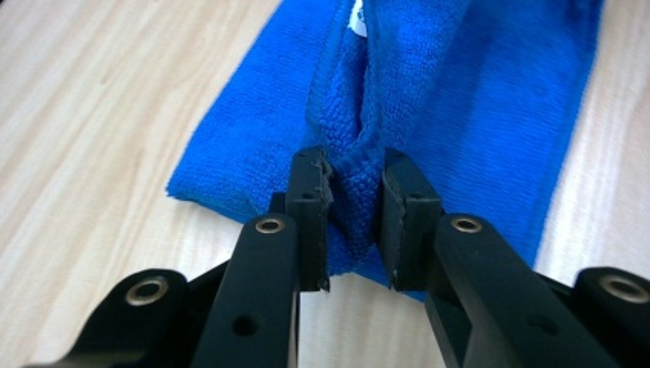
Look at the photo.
From where the picture was taken, the spot at pixel (609, 235) is about 11.9 cm away.
Comparing the spot at pixel (111, 34) with the spot at pixel (541, 109), the nearer to the camera is the spot at pixel (541, 109).
Between the spot at pixel (181, 318) and the spot at pixel (132, 187), the more distant from the lens is the spot at pixel (132, 187).
The distance from the spot at pixel (246, 57) to the spot at pixel (609, 235) is 18.8 cm.
From the viewpoint of this photo, the spot at pixel (246, 57) is 19.1 cm away.
A straight line from the spot at pixel (181, 318) to the spot at pixel (541, 109) would be 15.6 cm long.
The spot at pixel (359, 181) lies at roughly 9.5 cm from the camera.
The spot at pixel (359, 181) and the spot at pixel (132, 187) are 14.4 cm apart.
